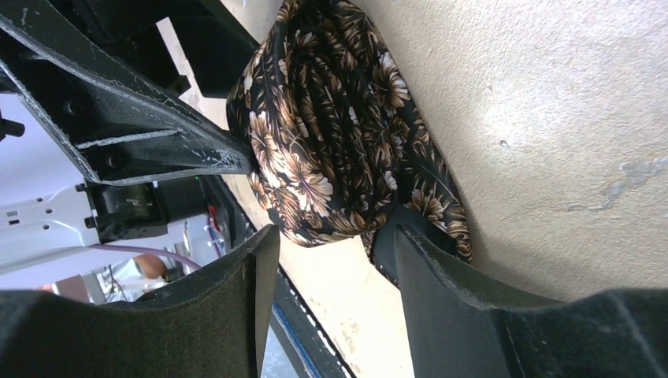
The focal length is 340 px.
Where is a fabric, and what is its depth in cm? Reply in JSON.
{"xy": [323, 113], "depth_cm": 13.3}
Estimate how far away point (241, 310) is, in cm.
9.1
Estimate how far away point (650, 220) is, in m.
0.09
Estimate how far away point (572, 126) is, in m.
0.10
